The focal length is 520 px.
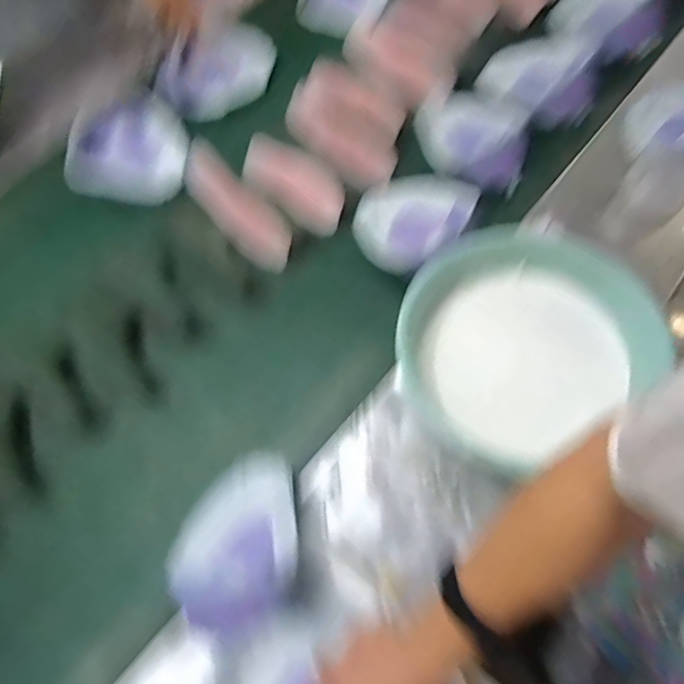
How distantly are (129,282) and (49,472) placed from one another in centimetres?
29.8

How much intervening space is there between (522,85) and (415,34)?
0.224 metres

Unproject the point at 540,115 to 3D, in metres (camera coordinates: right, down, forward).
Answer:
(0.343, -0.391, 0.895)

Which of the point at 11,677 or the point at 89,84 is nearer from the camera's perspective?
the point at 11,677

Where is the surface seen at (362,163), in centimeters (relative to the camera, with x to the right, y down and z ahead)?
(3.6, -30.7, 89.1)

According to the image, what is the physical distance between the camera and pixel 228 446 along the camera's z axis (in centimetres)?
69.9

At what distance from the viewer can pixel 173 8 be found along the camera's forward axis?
0.915 m

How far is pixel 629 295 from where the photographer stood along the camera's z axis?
0.637 meters

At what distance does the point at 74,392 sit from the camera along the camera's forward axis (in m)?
0.774

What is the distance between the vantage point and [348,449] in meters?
0.684

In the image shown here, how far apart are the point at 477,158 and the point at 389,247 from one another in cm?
21.5

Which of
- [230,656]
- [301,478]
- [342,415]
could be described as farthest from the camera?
[342,415]

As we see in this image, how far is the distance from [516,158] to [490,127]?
8.7 cm

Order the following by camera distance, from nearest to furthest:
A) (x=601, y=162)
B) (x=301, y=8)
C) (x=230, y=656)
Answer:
(x=230, y=656)
(x=601, y=162)
(x=301, y=8)

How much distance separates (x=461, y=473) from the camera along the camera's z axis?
0.661 metres

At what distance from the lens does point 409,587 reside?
0.591 metres

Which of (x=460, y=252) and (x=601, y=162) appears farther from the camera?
(x=601, y=162)

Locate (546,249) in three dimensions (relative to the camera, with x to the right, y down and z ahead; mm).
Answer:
(265, -120, 670)

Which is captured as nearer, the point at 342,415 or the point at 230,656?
the point at 230,656

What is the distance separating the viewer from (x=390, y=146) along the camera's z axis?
0.872 m

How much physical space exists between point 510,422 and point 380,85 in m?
0.644

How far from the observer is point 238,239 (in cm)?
83.7

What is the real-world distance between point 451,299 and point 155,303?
0.435 metres
